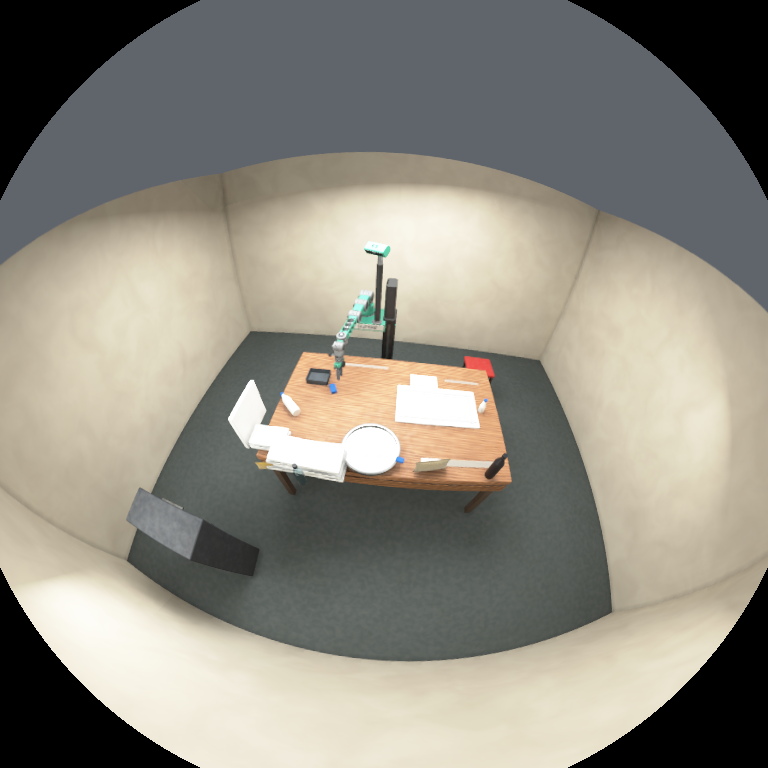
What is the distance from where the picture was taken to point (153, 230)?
1.421m

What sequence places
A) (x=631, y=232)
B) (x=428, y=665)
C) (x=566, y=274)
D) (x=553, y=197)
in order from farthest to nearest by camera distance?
1. (x=566, y=274)
2. (x=553, y=197)
3. (x=631, y=232)
4. (x=428, y=665)

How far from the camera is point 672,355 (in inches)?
46.45

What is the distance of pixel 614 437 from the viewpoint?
6.186 feet

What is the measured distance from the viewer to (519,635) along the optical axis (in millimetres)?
1137

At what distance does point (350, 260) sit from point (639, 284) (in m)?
3.346

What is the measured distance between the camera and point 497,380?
3.256 m

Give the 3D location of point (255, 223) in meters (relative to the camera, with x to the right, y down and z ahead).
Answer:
(-1.650, -2.061, 2.559)

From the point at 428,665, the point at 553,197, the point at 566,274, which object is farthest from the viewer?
the point at 566,274

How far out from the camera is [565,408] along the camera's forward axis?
2.879 meters

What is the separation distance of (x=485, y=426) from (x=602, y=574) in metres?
2.162

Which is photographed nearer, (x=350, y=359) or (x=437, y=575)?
(x=437, y=575)

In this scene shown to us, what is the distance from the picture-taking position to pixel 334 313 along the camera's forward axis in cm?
349.1

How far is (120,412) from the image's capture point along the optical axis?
1.431 metres

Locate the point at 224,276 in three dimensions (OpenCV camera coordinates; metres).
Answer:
(-2.174, -1.465, 2.817)

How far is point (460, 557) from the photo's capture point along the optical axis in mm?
1709

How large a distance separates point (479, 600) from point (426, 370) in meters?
2.025

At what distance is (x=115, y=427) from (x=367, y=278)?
328.1cm

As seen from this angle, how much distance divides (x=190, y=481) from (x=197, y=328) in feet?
5.818

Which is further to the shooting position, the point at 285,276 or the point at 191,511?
the point at 285,276

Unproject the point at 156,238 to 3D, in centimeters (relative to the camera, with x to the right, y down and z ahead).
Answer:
(-221.3, -141.5, 149.9)

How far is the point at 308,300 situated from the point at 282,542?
2.980 m

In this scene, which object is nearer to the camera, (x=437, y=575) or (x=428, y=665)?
(x=428, y=665)
